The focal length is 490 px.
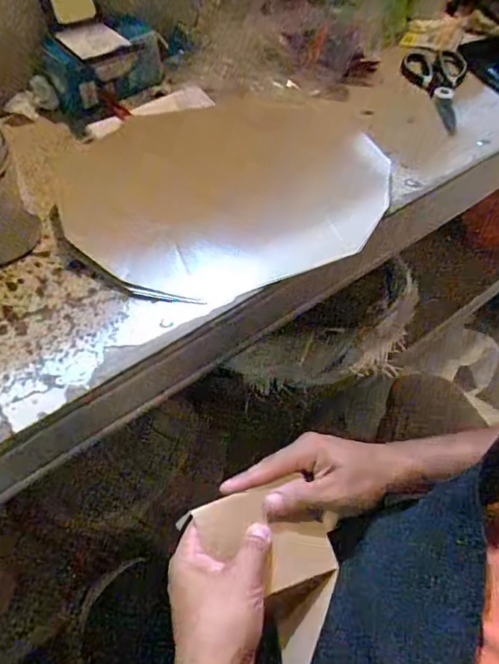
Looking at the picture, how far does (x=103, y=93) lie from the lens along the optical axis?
617 mm

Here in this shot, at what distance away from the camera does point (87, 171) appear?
64.9cm

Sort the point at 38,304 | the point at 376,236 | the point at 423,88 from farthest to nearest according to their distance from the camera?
the point at 423,88 → the point at 376,236 → the point at 38,304

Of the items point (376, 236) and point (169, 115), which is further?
point (169, 115)

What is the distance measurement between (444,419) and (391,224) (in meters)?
0.424

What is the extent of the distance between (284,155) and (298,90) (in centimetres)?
8.6

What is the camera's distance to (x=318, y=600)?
396mm

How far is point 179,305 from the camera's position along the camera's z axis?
1.484 ft

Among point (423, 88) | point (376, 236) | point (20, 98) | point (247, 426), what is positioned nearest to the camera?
point (376, 236)

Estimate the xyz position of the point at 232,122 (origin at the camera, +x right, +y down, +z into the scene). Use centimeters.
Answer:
(-2.3, -28.1, 66.0)

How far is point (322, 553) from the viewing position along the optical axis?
39.9 cm

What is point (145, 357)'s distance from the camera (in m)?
0.426

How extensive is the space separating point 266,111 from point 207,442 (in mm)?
489

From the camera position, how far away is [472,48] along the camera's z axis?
70.6cm

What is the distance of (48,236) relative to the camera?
503 mm

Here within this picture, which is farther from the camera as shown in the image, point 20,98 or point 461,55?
point 461,55

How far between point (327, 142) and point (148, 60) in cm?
25.6

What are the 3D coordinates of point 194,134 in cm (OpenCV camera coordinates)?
(-7.3, -26.2, 65.3)

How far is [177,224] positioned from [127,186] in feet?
0.326

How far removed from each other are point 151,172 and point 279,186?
189 millimetres

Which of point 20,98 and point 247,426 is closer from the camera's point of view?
point 20,98

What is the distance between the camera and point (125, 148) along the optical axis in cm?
63.0

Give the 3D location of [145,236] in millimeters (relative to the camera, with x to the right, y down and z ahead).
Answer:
(-161, -148, 760)
